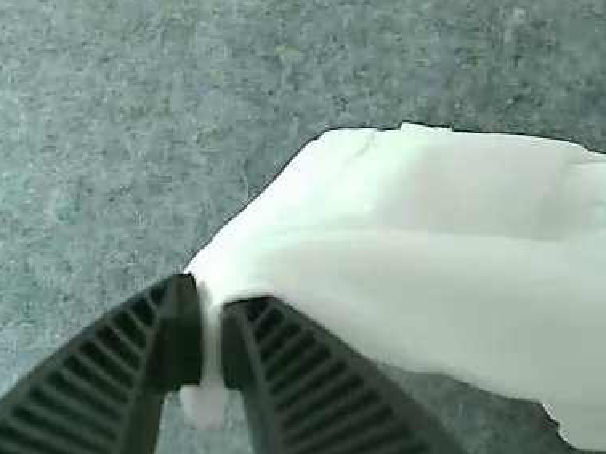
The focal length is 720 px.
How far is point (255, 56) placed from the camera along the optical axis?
0.304 metres

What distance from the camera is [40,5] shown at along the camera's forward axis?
0.311 meters

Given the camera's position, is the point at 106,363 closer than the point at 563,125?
Yes

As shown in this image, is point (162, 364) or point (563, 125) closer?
point (162, 364)

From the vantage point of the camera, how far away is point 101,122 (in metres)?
0.300

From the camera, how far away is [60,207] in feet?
0.961

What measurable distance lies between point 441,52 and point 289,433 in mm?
239

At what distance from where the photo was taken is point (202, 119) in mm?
299

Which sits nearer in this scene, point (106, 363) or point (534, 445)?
point (106, 363)

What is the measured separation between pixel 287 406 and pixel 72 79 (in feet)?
0.796

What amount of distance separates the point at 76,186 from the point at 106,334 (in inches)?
7.71

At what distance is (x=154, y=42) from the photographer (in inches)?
12.07

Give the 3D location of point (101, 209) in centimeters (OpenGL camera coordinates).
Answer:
(-8.3, 0.7, -29.3)

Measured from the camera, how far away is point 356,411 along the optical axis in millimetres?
97

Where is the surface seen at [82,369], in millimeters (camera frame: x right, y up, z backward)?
(-31, -20, -103)

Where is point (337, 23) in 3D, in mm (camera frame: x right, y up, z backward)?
(15, 87, -307)

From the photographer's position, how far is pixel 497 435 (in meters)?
0.275

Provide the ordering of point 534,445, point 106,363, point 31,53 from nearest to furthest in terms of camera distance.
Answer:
point 106,363 < point 534,445 < point 31,53

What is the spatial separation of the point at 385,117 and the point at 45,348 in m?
0.165

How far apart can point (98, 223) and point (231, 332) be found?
185 mm

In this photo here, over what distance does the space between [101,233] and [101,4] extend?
0.104 m

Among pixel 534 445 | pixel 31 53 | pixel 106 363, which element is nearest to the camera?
pixel 106 363

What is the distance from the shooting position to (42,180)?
0.969 ft
